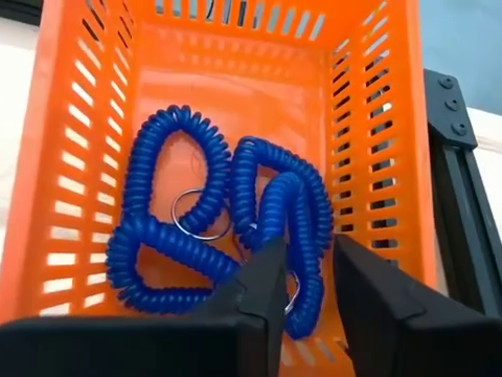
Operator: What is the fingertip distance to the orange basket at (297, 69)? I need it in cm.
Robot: 12.3 cm
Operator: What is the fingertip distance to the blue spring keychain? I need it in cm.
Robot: 4.5 cm
